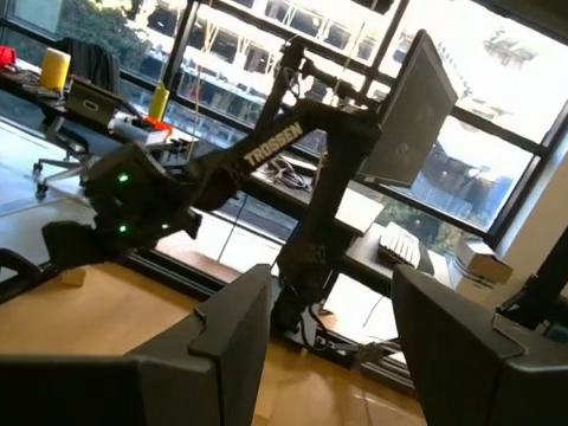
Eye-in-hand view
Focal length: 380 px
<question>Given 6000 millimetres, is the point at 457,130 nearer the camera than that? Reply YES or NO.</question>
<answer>YES</answer>
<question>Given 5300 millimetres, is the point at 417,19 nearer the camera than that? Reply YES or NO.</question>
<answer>YES</answer>
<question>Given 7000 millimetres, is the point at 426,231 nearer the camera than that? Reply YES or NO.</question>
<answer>YES</answer>
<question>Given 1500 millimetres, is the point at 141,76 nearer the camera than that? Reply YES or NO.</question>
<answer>NO</answer>
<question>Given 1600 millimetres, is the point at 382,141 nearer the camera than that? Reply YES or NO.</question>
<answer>YES</answer>
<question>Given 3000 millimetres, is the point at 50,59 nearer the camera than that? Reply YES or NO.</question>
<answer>YES</answer>
